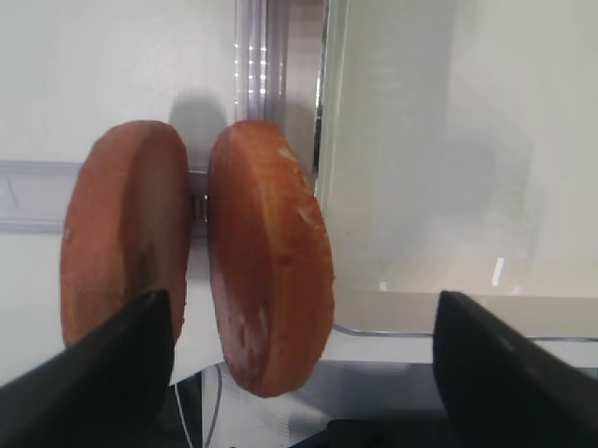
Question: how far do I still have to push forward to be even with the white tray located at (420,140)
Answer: 10.4 cm

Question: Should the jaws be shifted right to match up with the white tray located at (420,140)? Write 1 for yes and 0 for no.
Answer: 1

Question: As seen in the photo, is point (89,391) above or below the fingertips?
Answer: below

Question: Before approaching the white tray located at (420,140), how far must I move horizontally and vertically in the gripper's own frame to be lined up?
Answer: right by 5.5 cm / up by 2.0 cm

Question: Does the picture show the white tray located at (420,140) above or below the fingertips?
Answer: above

